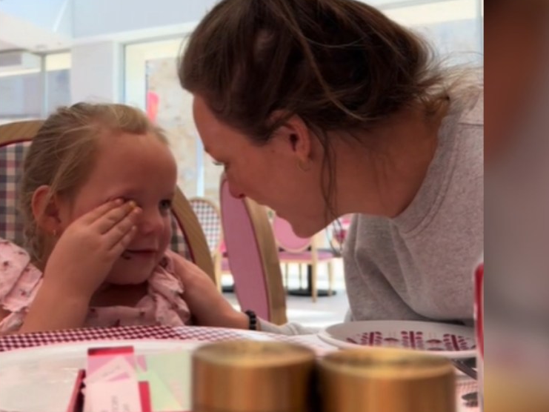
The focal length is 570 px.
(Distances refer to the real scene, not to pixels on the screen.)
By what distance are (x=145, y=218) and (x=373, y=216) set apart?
11.7 inches

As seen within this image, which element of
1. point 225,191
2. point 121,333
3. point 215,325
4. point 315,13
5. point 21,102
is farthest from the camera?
point 225,191

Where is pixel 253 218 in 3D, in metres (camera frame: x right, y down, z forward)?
(-0.03, 0.02, 0.86)

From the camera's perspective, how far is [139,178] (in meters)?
0.61

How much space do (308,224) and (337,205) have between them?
5cm

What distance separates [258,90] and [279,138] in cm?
6

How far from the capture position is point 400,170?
648 millimetres

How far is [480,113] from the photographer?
470mm

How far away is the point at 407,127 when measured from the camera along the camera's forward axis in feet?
2.05

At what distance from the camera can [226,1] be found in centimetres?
51

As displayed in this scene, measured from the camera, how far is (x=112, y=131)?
62 cm

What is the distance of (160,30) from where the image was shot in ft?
3.04

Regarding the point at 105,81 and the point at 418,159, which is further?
the point at 105,81

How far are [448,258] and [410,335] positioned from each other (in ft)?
0.68

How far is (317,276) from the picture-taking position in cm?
144

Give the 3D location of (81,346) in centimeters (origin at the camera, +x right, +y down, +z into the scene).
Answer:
(-12, 9, 36)

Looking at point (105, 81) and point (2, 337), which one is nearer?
point (2, 337)

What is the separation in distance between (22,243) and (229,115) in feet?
1.00

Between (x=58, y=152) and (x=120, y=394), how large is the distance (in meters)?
0.51

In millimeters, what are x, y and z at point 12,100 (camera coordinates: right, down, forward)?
(-105, -43, 226)

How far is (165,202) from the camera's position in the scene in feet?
2.18

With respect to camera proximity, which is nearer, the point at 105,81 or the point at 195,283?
the point at 195,283

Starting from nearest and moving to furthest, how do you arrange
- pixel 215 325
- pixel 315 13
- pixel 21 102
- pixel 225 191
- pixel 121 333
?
pixel 21 102 < pixel 121 333 < pixel 315 13 < pixel 215 325 < pixel 225 191
